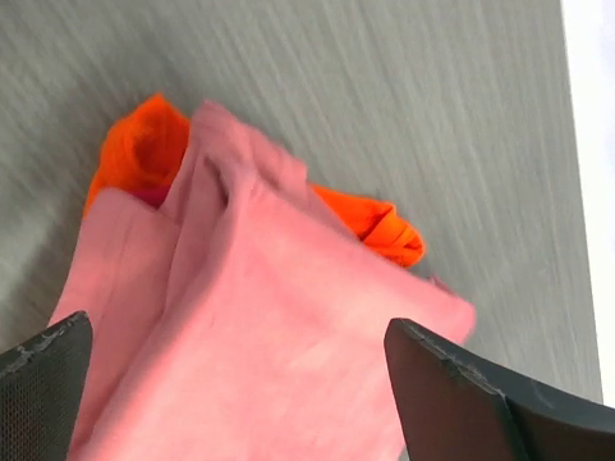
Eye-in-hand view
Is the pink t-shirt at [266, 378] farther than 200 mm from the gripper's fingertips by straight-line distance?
no
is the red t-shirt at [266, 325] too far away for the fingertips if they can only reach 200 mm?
no
